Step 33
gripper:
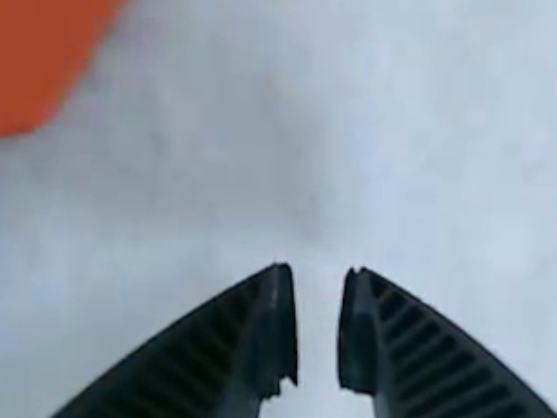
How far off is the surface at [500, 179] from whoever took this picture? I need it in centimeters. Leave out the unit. 13.7
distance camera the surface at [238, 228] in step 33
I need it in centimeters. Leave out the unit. 13.9
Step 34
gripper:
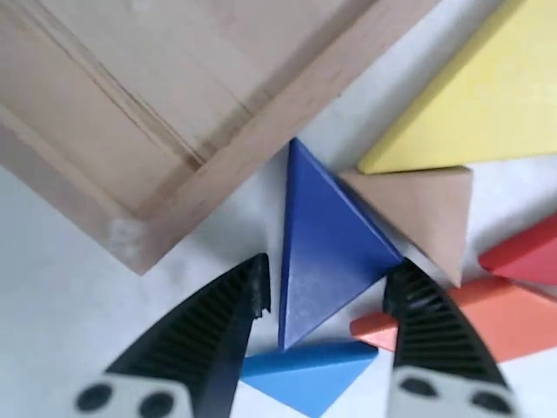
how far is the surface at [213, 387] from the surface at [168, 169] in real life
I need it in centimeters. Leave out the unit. 6.1
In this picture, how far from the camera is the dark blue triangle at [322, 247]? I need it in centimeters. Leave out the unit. 12.1
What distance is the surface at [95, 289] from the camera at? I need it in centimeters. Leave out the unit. 13.1
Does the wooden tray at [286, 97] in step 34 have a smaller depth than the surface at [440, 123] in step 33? Yes.
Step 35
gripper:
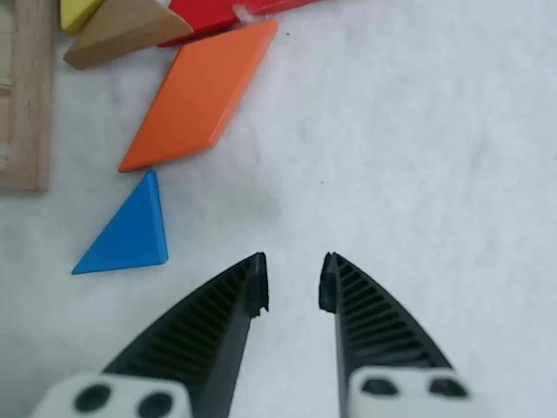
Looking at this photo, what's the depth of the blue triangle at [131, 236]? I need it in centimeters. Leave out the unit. 14.9
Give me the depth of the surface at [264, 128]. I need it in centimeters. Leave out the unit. 15.3
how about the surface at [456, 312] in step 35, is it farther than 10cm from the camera Yes.
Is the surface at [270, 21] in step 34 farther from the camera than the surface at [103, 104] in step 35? No.
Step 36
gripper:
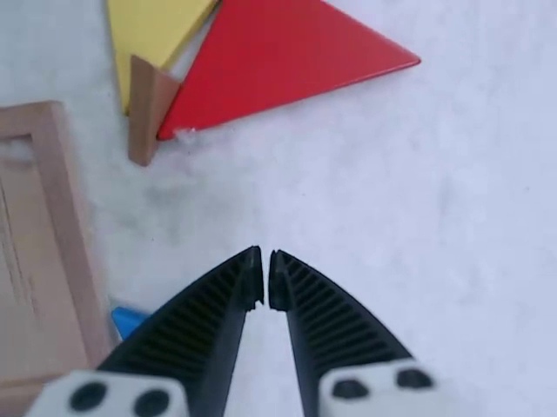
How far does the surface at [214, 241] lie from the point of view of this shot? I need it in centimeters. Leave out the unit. 15.9
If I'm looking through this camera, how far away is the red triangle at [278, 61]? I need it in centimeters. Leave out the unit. 13.9
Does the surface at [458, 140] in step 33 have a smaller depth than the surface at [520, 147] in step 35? Yes.
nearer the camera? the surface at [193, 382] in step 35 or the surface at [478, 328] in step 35 surface at [193, 382] in step 35
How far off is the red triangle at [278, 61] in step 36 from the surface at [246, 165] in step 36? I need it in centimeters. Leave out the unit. 4.0
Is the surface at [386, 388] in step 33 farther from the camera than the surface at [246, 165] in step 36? No.
